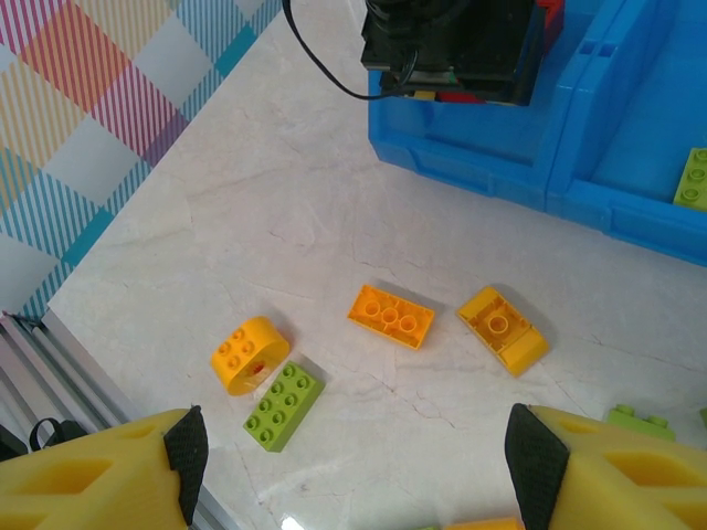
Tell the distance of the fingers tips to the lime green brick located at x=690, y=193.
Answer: Roughly 31.1 cm
